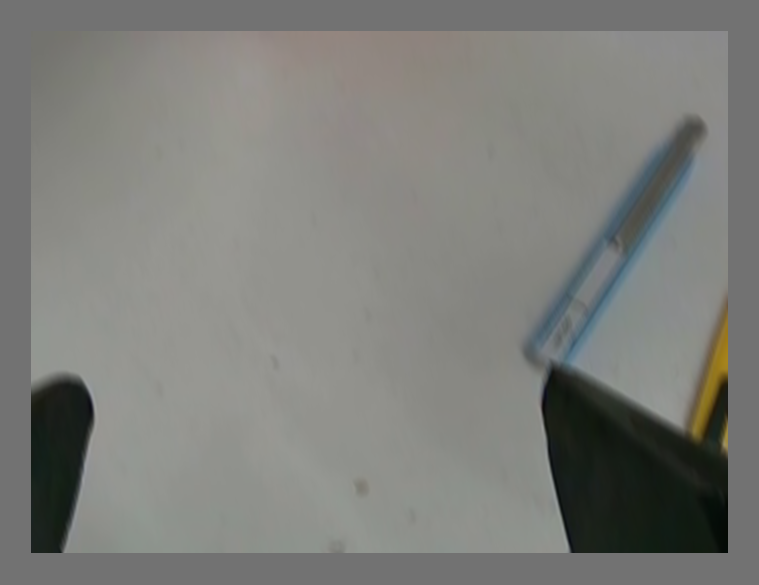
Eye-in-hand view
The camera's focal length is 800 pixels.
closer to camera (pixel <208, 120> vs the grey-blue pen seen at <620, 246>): the grey-blue pen seen at <620, 246>
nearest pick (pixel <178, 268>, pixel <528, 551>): pixel <528, 551>
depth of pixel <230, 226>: 15.6 inches
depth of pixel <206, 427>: 14.1 inches
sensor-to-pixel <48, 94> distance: 17.5 inches
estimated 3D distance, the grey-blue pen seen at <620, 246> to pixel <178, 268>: 8.2 inches
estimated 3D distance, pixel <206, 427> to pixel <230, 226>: 4.0 inches
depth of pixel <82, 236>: 15.9 inches
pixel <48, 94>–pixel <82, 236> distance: 3.9 inches
